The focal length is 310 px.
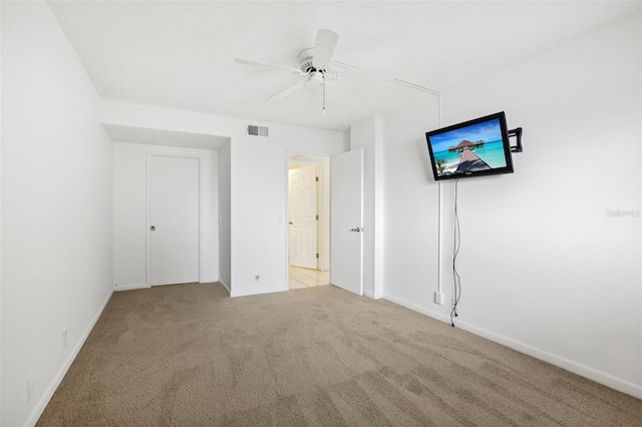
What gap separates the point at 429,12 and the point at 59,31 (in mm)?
2493

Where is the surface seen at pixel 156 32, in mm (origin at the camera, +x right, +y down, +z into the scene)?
(-1168, -1290, 2176)

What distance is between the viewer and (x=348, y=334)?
2.97m

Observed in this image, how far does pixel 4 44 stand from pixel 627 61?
3592 mm

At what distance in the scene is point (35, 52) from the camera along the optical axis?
5.71 feet

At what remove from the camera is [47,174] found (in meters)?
1.90

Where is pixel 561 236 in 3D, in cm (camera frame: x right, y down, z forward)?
(186, 17, 237)

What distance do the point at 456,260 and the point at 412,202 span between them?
863 mm

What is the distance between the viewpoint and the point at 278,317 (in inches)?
136

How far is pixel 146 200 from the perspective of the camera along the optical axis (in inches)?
185

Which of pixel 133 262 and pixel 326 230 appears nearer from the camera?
pixel 133 262

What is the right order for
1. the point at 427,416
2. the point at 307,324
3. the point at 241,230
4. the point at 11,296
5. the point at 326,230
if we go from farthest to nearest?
the point at 326,230 → the point at 241,230 → the point at 307,324 → the point at 427,416 → the point at 11,296

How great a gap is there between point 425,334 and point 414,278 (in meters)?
0.83

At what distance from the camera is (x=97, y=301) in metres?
3.38

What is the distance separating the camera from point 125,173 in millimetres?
4578

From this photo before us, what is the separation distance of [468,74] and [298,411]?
3.09 m

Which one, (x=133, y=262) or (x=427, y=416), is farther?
(x=133, y=262)

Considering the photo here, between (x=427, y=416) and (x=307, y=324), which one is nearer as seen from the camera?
(x=427, y=416)

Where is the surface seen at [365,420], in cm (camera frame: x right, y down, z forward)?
(26, 119, 176)

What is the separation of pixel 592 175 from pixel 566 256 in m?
0.62

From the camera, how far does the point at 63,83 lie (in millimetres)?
2193

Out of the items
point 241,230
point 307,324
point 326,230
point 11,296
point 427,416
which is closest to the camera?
point 11,296

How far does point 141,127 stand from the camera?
3680 mm
